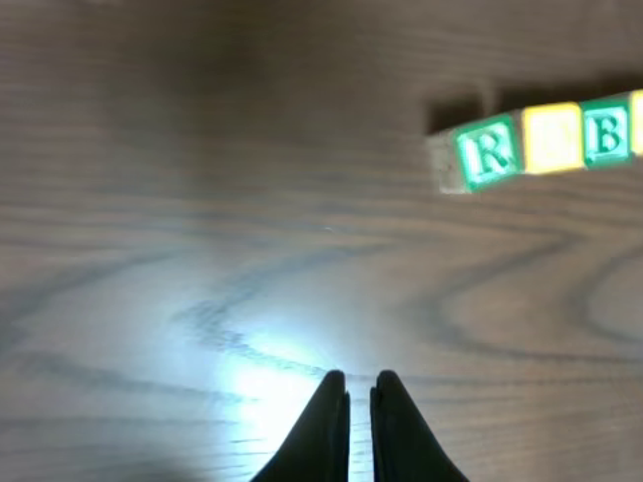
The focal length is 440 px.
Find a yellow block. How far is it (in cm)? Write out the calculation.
Position in the image: (551, 121)
Edge pixels: (551, 105), (554, 170)
Apparent size = sqrt((554 - 551)^2 + (170 - 105)^2) = 65 px
Actual size ≈ 3.0 cm
Depth = focal length * actual size / apparent size = 440 * 3.0 / 65 = 20.3 cm
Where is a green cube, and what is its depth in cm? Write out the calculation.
Position in the image: (604, 113)
Edge pixels: (605, 101), (607, 167)
Apparent size = sqrt((607 - 605)^2 + (167 - 101)^2) = 66 px
Actual size ≈ 3.1 cm
Depth = focal length * actual size / apparent size = 440 * 3.1 / 66 = 20.7 cm
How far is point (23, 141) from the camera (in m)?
0.176
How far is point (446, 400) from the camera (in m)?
0.246
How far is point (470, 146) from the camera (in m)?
0.194
